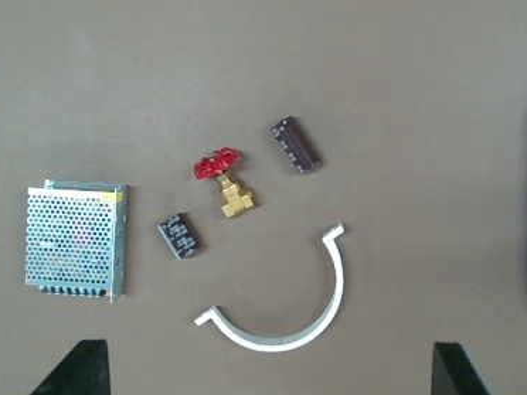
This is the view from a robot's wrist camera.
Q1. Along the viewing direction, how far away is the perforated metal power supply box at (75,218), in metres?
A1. 0.60 m

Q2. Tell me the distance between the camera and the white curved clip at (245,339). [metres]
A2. 0.62 m

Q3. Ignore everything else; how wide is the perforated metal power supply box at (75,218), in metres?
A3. 0.10 m

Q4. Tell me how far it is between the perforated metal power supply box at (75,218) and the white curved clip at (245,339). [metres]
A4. 0.23 m

